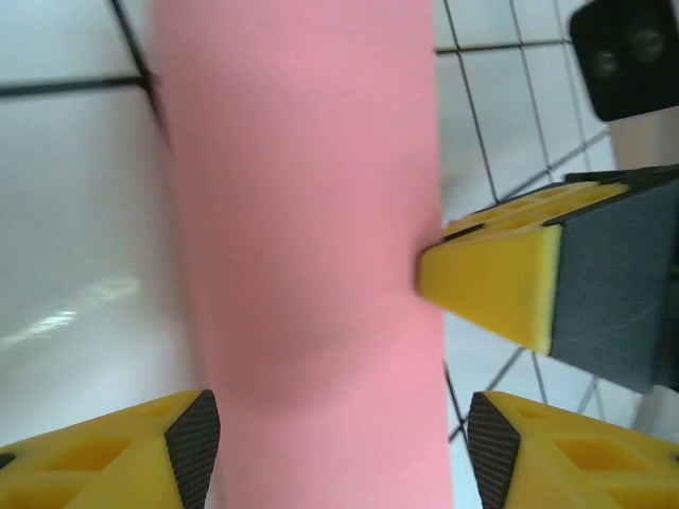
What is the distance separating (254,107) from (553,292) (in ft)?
0.30

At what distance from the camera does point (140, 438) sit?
0.226 feet

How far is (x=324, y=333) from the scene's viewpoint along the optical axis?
0.394ft

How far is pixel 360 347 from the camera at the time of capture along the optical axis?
0.12 meters

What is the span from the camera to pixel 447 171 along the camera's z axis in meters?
0.24

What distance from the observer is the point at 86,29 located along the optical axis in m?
0.12

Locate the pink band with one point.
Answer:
(308, 212)

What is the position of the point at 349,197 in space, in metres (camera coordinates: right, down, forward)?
(0.003, -0.017, 0.118)

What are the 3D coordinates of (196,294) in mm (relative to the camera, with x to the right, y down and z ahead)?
(-44, 12, 132)

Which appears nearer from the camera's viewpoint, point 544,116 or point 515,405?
point 515,405

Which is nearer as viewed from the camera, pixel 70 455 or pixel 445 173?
pixel 70 455

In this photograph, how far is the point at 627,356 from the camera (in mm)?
112

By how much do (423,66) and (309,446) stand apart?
0.12 meters

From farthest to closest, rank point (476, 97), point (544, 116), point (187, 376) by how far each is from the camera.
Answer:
point (544, 116), point (476, 97), point (187, 376)

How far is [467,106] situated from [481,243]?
0.17m

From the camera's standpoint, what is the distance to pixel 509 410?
0.08 metres

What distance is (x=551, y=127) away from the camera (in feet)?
1.16

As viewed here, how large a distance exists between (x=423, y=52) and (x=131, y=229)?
10.2 cm
